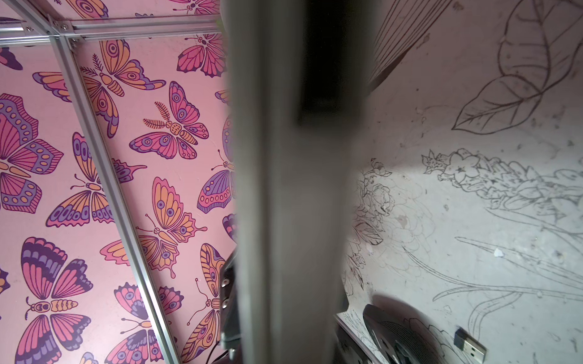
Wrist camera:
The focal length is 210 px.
Q: What's the range from the camera to the spot at pixel (191, 234)?
A: 24.6in
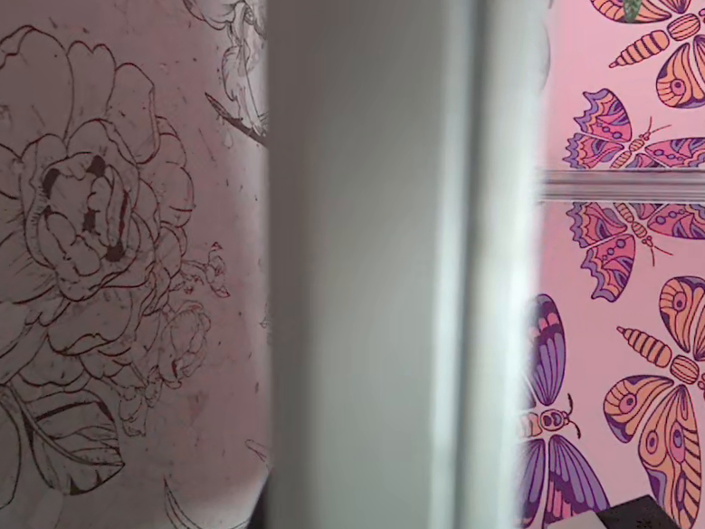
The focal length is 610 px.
Q: What's the range from the camera to the spot at pixel (697, 128)?
A: 30.4in
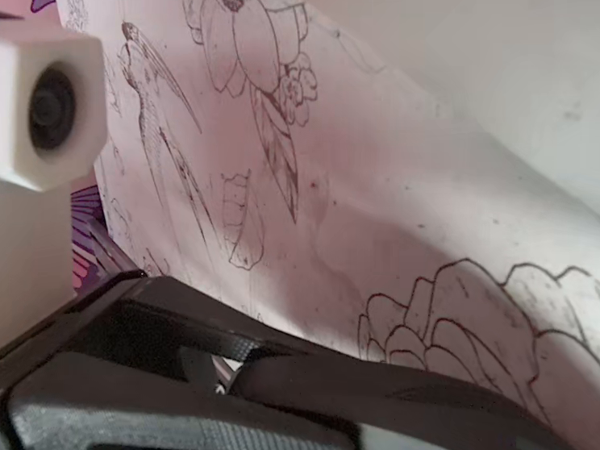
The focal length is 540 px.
Q: What's the range from the camera to the spot at pixel (224, 183)?
A: 10.4in
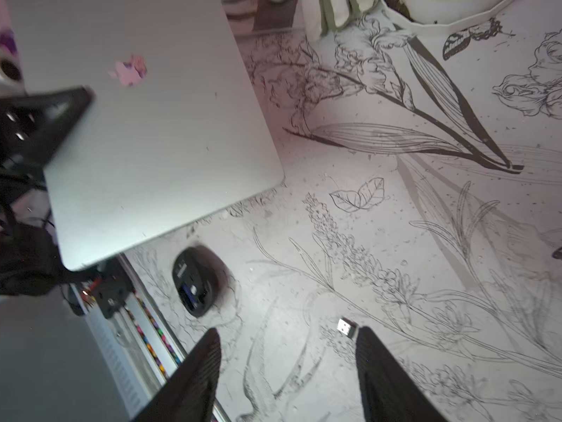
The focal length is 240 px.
Q: What's the range from the camera to the spot at pixel (36, 167)?
A: 8.5in
